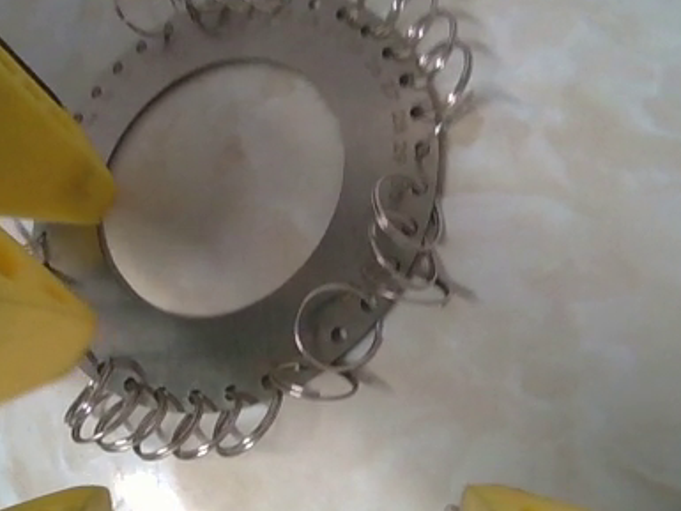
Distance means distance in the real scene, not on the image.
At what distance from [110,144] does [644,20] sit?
16.5cm

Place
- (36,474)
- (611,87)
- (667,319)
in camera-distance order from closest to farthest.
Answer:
(667,319) → (611,87) → (36,474)

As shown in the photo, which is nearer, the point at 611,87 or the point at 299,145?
the point at 611,87

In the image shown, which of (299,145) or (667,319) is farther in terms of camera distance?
(299,145)

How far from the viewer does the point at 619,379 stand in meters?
0.161

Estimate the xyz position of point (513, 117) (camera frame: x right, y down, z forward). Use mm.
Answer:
(46, -37, 189)

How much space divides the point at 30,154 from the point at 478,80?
13.0 centimetres

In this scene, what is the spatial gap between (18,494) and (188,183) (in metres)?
0.109

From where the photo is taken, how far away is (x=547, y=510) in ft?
0.272

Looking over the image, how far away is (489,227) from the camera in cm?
18.2

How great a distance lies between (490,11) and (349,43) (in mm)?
42

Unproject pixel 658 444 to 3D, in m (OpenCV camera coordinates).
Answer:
(0.068, 0.041, 0.155)

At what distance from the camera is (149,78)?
236 mm

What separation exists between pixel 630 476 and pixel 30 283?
0.428 feet

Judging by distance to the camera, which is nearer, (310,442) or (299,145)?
(310,442)

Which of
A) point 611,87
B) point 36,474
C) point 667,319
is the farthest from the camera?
point 36,474

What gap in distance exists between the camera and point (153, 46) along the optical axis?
240mm

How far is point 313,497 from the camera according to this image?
0.575 ft

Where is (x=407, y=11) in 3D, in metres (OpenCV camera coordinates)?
(0.020, -0.073, 0.210)

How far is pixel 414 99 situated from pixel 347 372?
0.079 m

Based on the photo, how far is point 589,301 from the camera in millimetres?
169

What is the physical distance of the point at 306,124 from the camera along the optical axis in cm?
21.0

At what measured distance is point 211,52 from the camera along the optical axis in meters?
0.230
